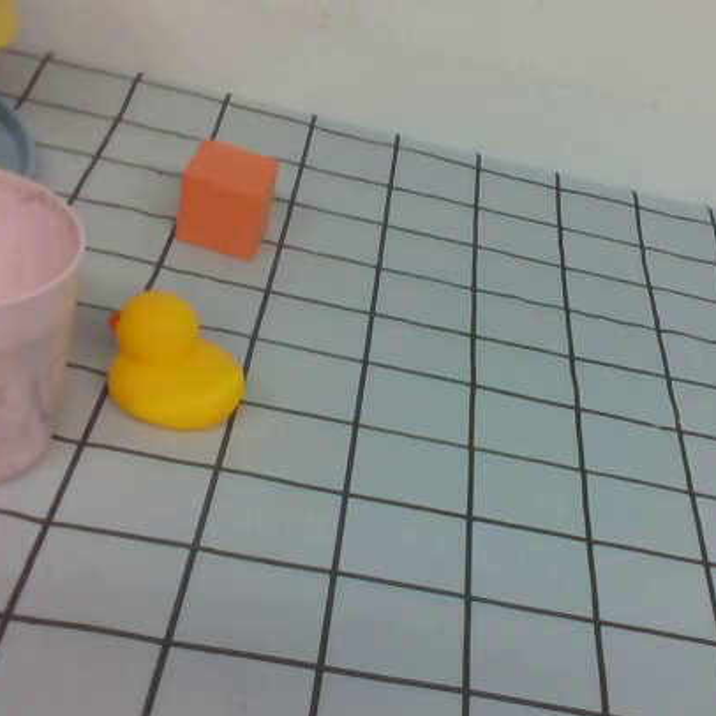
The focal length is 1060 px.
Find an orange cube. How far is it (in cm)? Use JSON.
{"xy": [230, 180], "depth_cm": 41.5}
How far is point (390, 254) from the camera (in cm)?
46.6
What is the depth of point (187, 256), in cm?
42.5
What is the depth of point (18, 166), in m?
0.44
